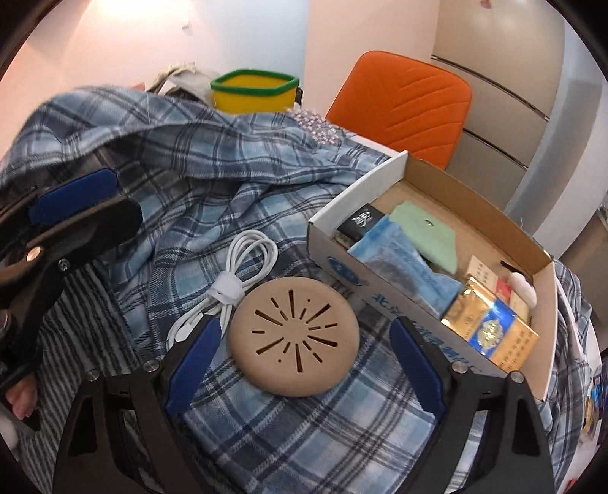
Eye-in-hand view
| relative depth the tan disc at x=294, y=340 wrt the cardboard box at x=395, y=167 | -0.103 m. |
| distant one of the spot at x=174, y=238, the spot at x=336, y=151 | The spot at x=336, y=151. |
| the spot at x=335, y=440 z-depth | 0.108 m. |
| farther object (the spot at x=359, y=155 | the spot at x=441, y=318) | The spot at x=359, y=155. |
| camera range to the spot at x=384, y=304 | 0.153 m. |
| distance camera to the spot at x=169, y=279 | 0.153 m. |
